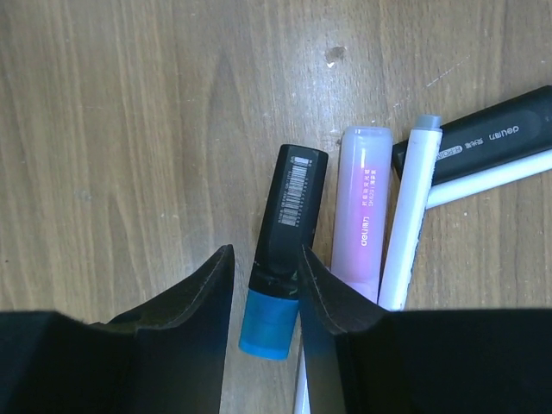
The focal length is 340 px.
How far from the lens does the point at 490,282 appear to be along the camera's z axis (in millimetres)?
170

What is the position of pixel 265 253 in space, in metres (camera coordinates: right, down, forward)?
(-0.006, 0.021, 0.163)

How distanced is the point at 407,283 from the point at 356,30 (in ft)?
0.410

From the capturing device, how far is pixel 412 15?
0.163 metres

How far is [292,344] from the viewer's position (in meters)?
0.181

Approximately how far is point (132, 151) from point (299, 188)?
93 mm

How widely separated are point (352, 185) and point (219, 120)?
0.075 meters

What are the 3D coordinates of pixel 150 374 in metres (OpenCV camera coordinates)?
(-0.021, 0.028, 0.056)

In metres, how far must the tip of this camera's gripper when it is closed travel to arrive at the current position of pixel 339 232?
0.039

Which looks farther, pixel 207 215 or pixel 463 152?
pixel 207 215

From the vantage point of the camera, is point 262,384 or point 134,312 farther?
point 262,384

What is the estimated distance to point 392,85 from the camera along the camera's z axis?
0.166 meters

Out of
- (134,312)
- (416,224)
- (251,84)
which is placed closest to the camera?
(134,312)

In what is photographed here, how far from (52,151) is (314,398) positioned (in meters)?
0.185

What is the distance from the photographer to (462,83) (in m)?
0.163

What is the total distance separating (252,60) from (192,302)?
0.429ft

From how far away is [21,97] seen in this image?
0.601 ft

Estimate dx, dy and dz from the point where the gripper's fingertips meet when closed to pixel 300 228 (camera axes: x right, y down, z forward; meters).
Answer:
(0.017, -0.010, 0.013)

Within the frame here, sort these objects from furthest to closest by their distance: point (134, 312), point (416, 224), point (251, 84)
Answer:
point (251, 84), point (416, 224), point (134, 312)

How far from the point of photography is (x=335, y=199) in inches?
6.62

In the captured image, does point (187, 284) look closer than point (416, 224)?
Yes

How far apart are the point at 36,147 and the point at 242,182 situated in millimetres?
117

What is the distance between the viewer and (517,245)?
16.8 cm

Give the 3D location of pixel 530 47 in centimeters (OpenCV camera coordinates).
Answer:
(12.0, -7.7, 16.0)

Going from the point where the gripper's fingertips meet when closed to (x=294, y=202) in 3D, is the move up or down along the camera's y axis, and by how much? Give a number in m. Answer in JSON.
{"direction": "up", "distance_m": 0.023}

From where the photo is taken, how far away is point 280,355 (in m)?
0.167

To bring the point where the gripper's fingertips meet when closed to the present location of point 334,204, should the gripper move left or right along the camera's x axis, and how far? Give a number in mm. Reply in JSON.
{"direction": "right", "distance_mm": 35}
